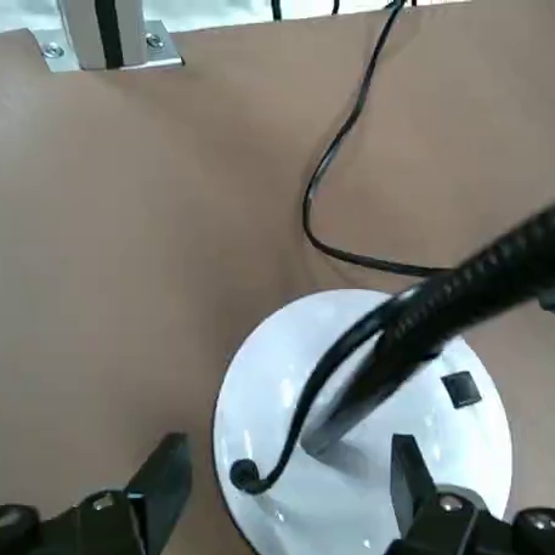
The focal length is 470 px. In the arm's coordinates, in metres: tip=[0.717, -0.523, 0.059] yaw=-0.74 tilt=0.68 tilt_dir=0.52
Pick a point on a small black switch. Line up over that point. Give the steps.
Small black switch: at (459, 390)
Where the gripper would land: (292, 451)
Error right in the picture ≈ 0.089 m
Error up in the picture ≈ 0.041 m
Picture right, in the arm's axes = (cos(yaw), sin(yaw)) = (cos(-0.74), sin(-0.74)) = (0.738, -0.674)
Picture up, in the arm's axes = (-sin(yaw), cos(yaw)) = (0.674, 0.738)
Move = error right * picture right + error up * picture up = 0.089 * (0.738, -0.674) + 0.041 * (0.674, 0.738) = (0.093, -0.030) m
Target = tip + move = (0.717, -0.523) + (0.093, -0.030) = (0.810, -0.553) m
Distance to move = sqrt(0.093^2 + (-0.030)^2) = 0.098 m
Lined up before the move (within 0.02 m)? 0.098 >= 0.02, so no
